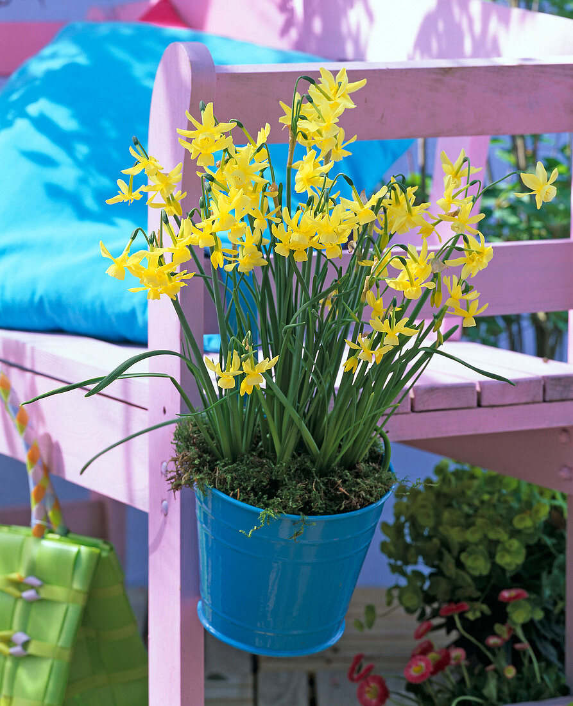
Q: Depth reading at the blue metal bucket pot at (278,576)?
A: The blue metal bucket pot at (278,576) sits 108.4 cm from the camera.
Q: I'd like the distance from the camera to the pot rim at (298,516).
A: The distance from the camera to the pot rim at (298,516) comes out to 104.9 cm.
Q: From the camera, how far is the spot at pixel (10,322)?
A: The spot at pixel (10,322) appears at a camera distance of 153.8 cm.
Q: please estimate depth for the spot at pixel (173,76)
A: The z-distance from the camera to the spot at pixel (173,76) is 113.2 cm.
Q: Distance of the blue metal bucket pot at (278,576) relative to the pot rim at (298,516)?
A: The segment joining the pot rim at (298,516) and the blue metal bucket pot at (278,576) has a length of 6.7 cm.
